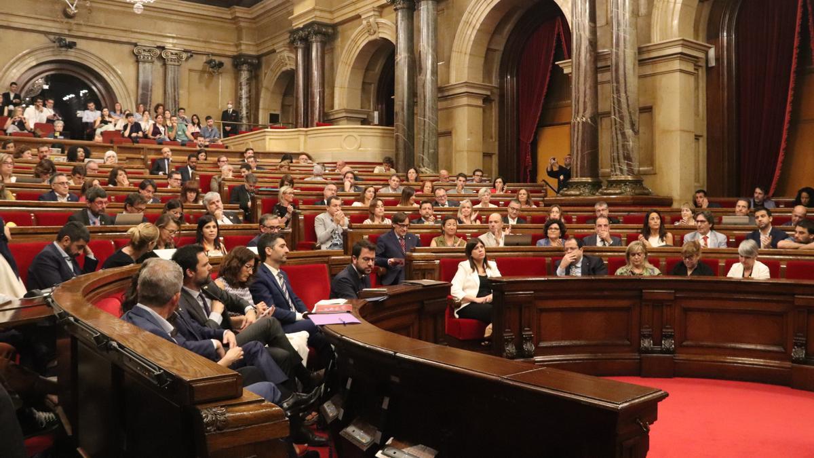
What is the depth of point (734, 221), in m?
7.035
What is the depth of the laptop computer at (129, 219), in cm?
539.5
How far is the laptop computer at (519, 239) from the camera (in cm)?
588.3
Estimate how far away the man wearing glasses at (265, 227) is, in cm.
529.7
